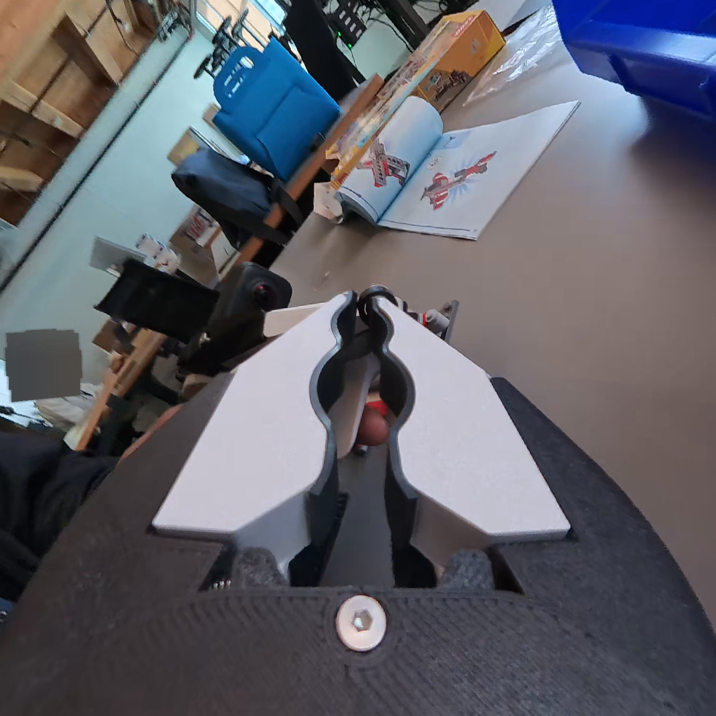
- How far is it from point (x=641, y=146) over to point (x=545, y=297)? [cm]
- Somewhere around 10.3cm.
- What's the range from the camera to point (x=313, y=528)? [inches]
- Maybe 3.0in.
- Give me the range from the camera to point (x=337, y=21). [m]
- Approximately 2.344m.
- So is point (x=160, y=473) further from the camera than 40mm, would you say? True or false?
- True.
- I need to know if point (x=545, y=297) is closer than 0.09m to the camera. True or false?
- False.
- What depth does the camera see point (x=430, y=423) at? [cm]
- 8.4cm from the camera.
